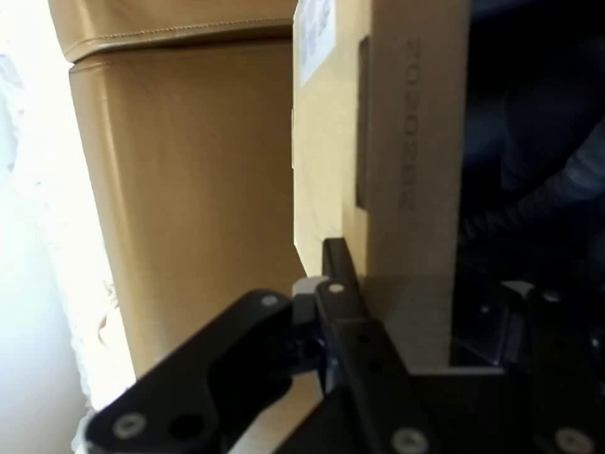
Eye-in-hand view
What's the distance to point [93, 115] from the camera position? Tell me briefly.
Depth: 44.9 centimeters.
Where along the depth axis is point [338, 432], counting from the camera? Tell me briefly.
8.2 centimeters.
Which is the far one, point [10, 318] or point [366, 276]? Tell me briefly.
Probably point [10, 318].
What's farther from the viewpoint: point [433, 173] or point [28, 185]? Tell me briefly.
Point [28, 185] is farther.
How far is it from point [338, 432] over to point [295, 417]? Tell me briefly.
I'd say 47.8 centimeters.
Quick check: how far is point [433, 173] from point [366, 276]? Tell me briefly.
Roughly 3.4 centimeters in a straight line.
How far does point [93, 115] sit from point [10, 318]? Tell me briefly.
My estimate is 172.1 centimeters.
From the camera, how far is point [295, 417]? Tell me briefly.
52.5 centimeters, roughly.
